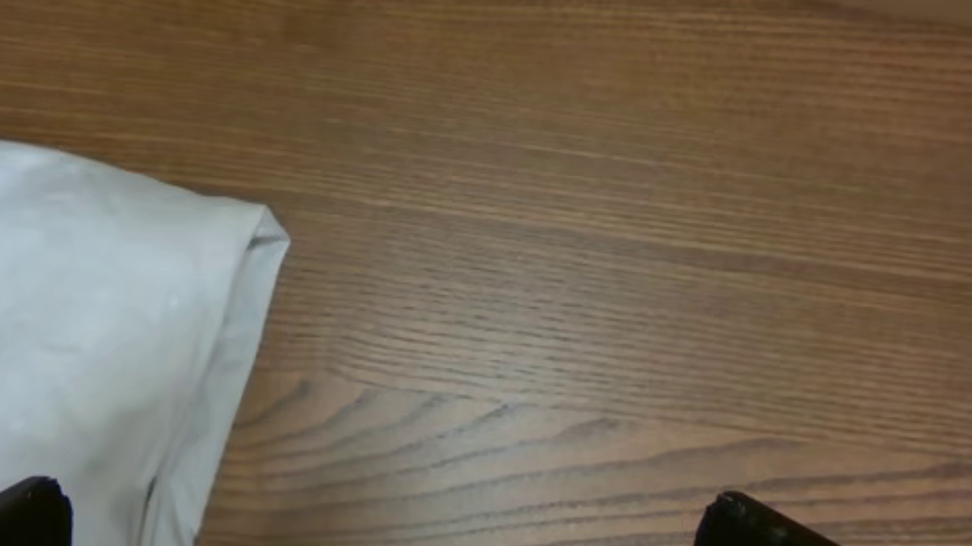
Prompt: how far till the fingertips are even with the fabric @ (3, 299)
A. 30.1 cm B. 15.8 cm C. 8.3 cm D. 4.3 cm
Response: B.

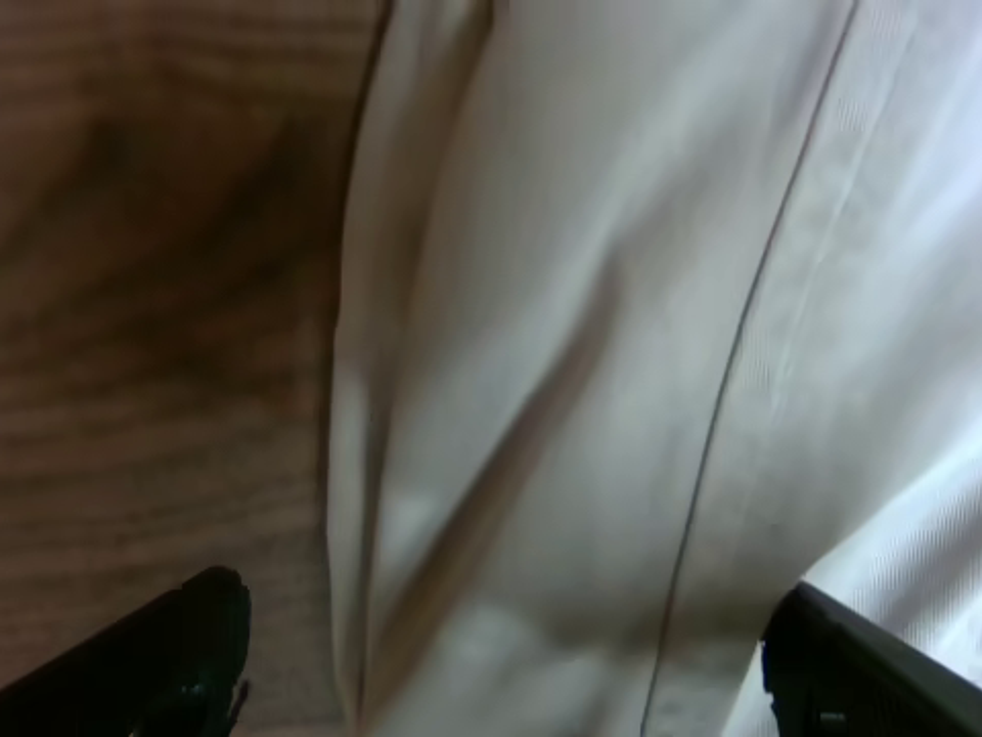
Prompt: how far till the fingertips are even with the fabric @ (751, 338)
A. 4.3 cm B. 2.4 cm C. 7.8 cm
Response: A.

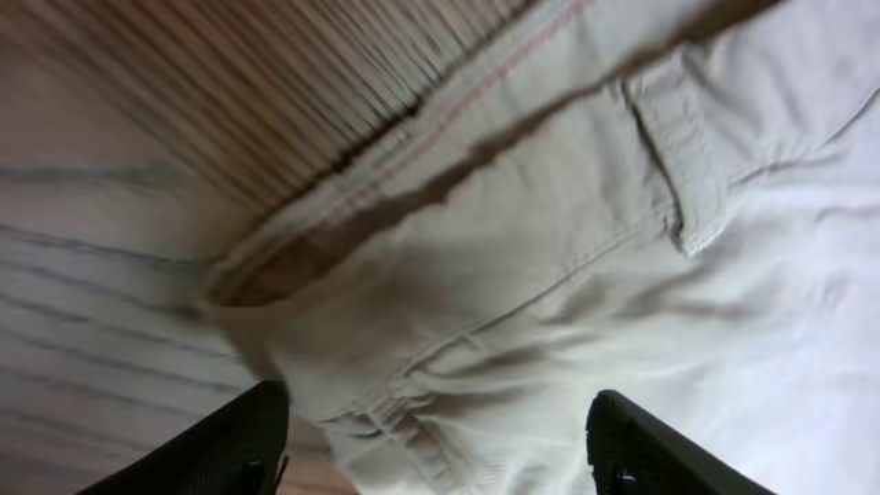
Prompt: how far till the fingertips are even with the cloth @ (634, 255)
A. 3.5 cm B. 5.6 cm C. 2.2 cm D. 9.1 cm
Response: A.

